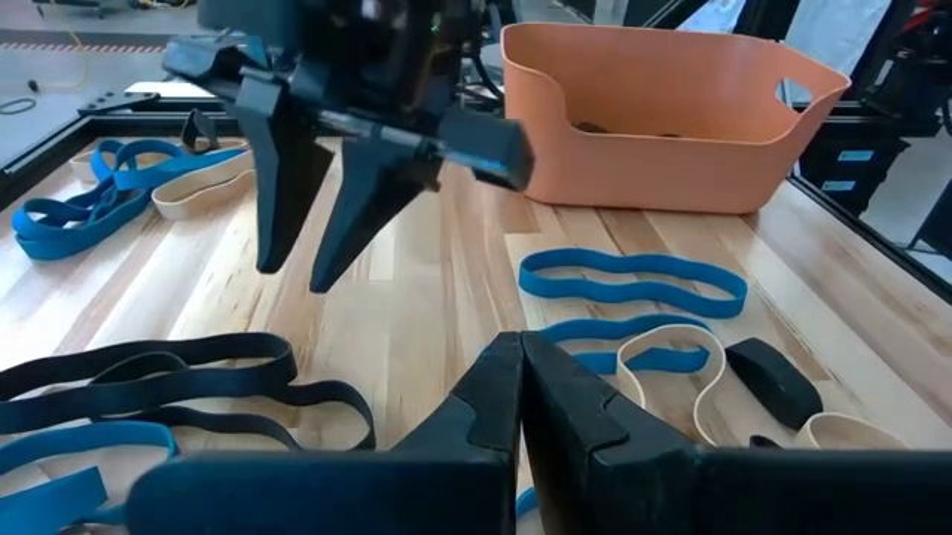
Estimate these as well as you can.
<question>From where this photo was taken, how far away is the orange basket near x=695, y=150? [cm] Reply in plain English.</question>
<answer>The z-distance from the camera to the orange basket near x=695, y=150 is 39.0 cm.</answer>
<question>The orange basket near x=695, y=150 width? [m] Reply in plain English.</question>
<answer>The orange basket near x=695, y=150 measures 0.252 m across.</answer>
